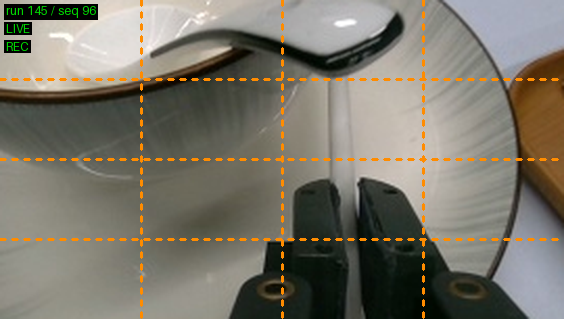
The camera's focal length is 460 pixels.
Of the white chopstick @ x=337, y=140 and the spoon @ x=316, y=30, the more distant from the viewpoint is the white chopstick.
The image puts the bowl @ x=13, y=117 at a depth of 3.4 in.
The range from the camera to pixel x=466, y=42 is 5.9 in.
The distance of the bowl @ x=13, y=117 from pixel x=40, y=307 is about 2.4 in.
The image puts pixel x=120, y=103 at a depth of 3.3 in.
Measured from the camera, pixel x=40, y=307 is 4.8 in away.
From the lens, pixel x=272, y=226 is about 5.5 in away.
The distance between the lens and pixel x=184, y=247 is 5.4 in.
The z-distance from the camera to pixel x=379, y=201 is 3.6 in.
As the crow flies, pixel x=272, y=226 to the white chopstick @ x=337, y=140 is 1.4 in.
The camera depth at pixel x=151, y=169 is 4.3 in.
